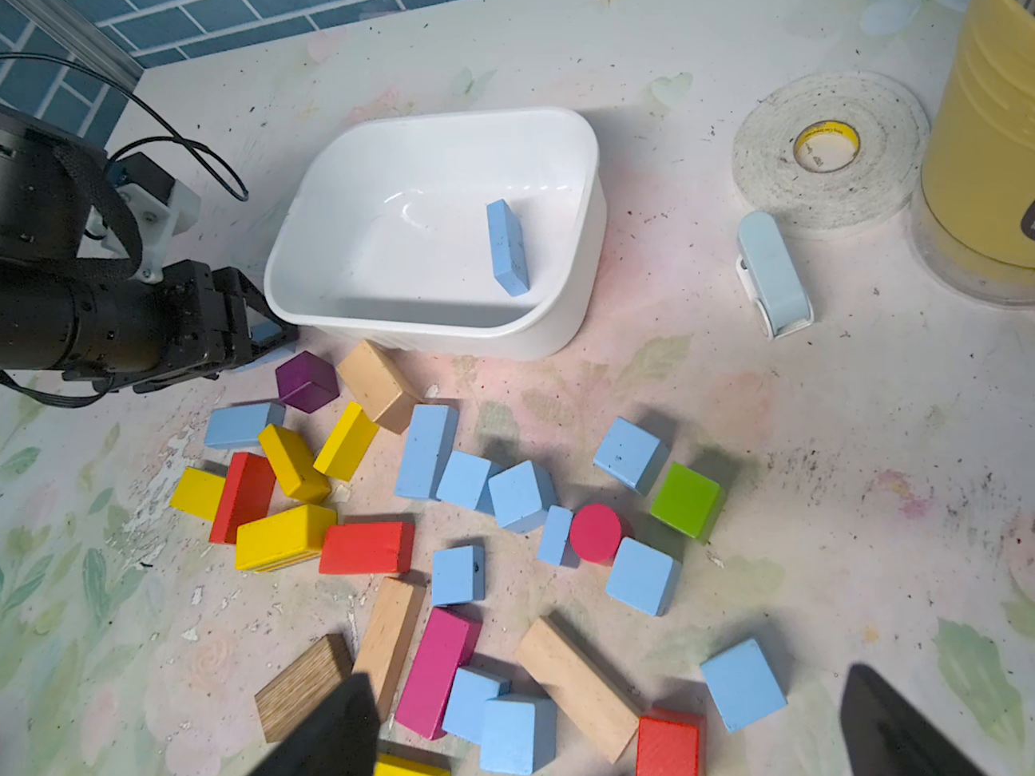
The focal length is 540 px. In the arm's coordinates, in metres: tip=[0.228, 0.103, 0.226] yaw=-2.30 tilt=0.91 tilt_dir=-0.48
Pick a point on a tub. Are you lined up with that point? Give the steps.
Tub: at (385, 243)
Where the gripper would land if it went straight down: (714, 659)
Error right in the image: about -0.262 m
Error up in the image: about 0.299 m
Image right, in the arm's axes = (cos(yaw), sin(yaw)) = (cos(-2.30), sin(-2.30)) = (-0.666, -0.746)
Image up, in the arm's axes = (-sin(yaw), cos(yaw)) = (0.746, -0.666)
Move = error right * image right + error up * image up = -0.262 * (-0.666, -0.746) + 0.299 * (0.746, -0.666) = (0.398, -0.004) m
Goal = tip + move = (0.228, 0.103) + (0.398, -0.004) = (0.626, 0.099) m
Distance to move = sqrt(0.398^2 + (-0.004)^2) = 0.398 m
Lined up (within 0.02 m)? 0.398 >= 0.02, so no
